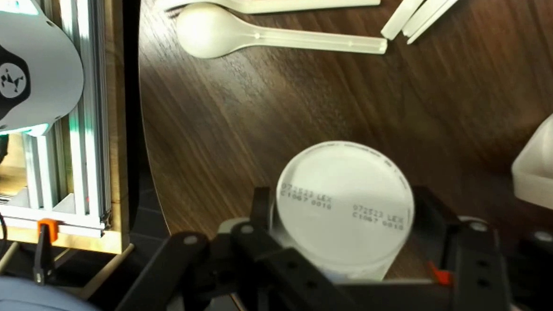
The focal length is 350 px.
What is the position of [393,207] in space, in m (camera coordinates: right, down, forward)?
(0.048, 0.022, 0.141)

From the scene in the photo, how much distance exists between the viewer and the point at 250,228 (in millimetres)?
120

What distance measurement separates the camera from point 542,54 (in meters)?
0.238

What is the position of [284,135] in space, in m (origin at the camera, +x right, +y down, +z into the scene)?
(0.006, -0.015, 0.267)

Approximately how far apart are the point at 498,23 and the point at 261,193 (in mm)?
207

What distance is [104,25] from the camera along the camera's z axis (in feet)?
1.583

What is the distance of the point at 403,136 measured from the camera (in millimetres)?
261

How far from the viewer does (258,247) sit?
0.108 metres

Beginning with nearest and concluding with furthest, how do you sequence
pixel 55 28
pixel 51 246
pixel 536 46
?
pixel 536 46
pixel 55 28
pixel 51 246

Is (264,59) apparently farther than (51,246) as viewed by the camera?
No

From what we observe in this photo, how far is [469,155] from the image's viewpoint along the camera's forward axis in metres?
0.262

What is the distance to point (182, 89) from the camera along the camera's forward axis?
260mm

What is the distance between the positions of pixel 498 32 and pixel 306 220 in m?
0.202

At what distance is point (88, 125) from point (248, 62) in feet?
1.143

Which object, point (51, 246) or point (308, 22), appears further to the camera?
point (51, 246)

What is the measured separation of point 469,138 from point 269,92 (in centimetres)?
15.3

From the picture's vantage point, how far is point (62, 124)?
0.506 meters

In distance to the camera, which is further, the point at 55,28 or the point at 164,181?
the point at 55,28

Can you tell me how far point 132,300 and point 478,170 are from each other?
26.2 cm

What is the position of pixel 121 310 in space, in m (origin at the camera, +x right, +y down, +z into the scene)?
(-0.037, 0.037, 0.083)

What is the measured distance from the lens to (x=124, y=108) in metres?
0.548

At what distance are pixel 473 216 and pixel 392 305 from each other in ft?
0.751

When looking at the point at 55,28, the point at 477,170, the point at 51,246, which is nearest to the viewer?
the point at 477,170
